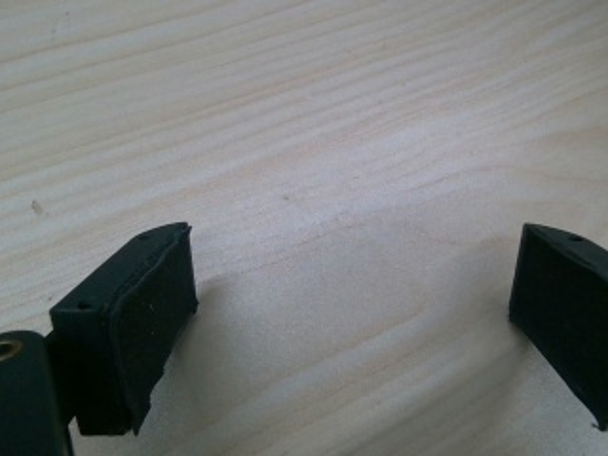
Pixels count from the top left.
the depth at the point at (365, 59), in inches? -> 6 inches.
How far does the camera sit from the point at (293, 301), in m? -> 0.10 meters.
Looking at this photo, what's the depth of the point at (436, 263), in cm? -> 11 centimeters.
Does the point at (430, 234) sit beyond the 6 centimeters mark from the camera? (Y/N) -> Y.
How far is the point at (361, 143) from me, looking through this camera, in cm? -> 13 centimeters.
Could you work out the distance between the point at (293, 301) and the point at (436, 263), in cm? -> 4 centimeters.
